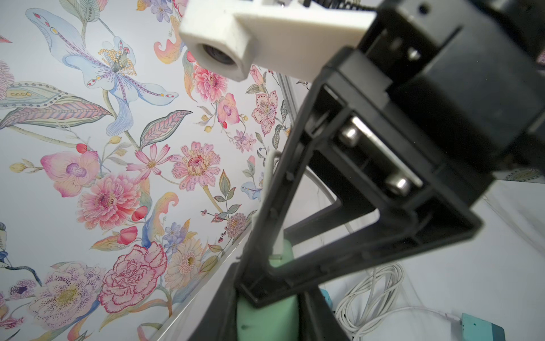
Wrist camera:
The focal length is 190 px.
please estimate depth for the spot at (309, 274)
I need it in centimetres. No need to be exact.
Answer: 7 centimetres
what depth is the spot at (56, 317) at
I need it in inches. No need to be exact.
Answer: 15 inches
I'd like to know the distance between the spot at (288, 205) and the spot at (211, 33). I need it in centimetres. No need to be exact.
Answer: 7 centimetres
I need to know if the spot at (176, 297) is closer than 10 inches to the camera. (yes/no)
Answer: no
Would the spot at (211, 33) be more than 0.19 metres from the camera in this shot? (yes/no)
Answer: no
